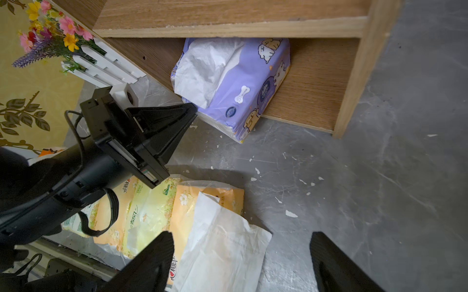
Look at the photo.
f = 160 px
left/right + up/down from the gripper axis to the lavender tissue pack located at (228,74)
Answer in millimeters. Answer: 16 to the left / 71 up
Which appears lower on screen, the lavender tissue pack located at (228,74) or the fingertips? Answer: the fingertips
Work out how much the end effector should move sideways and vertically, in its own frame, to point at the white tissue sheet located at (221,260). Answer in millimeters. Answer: 22 to the left / 121 down
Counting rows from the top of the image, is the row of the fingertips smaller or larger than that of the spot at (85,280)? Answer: smaller
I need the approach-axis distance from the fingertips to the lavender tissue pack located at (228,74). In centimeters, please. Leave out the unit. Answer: 16.9
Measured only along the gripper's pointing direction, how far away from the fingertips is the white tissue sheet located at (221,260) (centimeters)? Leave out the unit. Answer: 6.0
